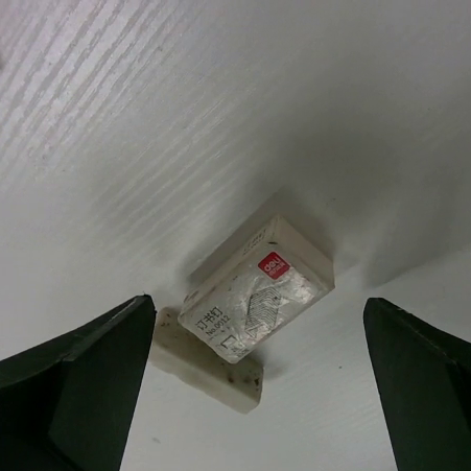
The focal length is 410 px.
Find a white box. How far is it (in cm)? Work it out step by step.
Position in the image: (278, 274)
Endpoints: (227, 261), (285, 323)
Apparent size = √((285 - 227)² + (323 - 261)²) = 85 px
Physical size ≈ 3.1 cm
Depth = focal length · physical size / apparent size = 410 · 3.1 / 85 = 15.0 cm
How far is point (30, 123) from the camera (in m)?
0.136
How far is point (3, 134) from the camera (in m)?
0.138
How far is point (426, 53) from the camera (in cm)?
11.4
